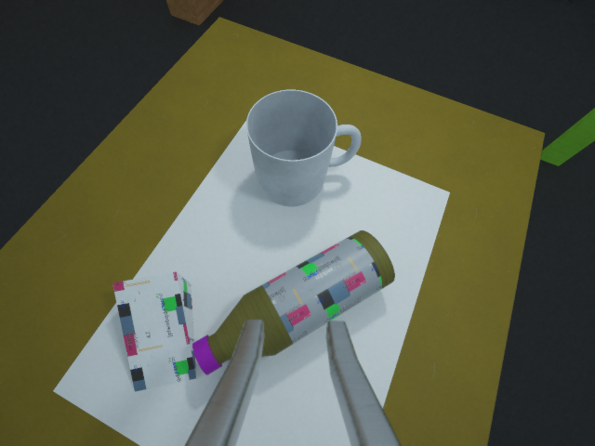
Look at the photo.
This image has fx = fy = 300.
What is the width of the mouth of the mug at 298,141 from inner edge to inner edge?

0.085 m

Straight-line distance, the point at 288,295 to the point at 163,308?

0.118 m

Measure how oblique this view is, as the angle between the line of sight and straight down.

24°

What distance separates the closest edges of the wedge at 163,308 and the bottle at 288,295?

0.011 m

